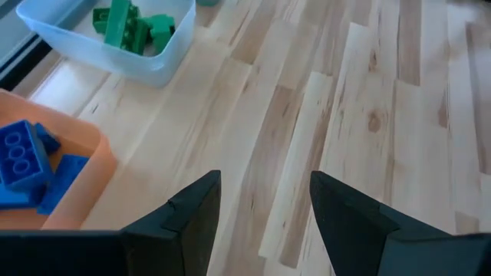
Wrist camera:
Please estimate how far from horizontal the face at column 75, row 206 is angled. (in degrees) 82
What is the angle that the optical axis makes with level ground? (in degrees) 64
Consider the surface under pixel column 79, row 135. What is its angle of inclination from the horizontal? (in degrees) 86
